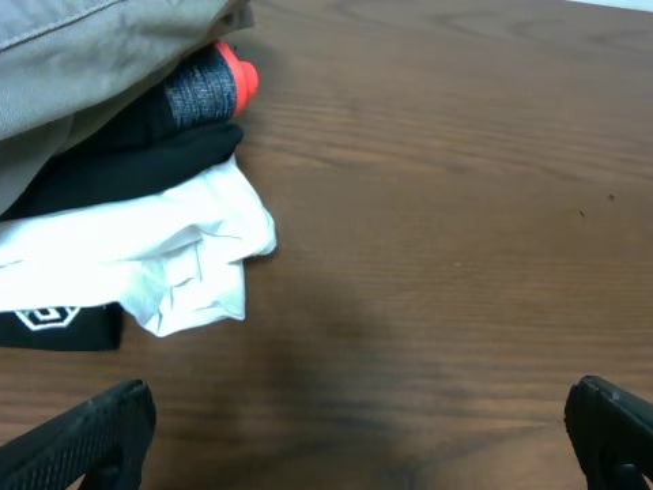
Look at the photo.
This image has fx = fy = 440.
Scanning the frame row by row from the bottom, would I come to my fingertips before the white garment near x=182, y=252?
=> Yes.
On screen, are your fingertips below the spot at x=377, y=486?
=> No.
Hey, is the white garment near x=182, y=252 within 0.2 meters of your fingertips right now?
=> Yes.
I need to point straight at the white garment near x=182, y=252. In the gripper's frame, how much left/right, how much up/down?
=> 0.085 meters to the left / 0.024 meters down.
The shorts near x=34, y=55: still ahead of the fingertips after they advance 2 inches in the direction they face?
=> Yes.
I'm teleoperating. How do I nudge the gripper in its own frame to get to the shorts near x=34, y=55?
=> 0.097 meters to the left / 0.066 meters up / 0.071 meters forward.
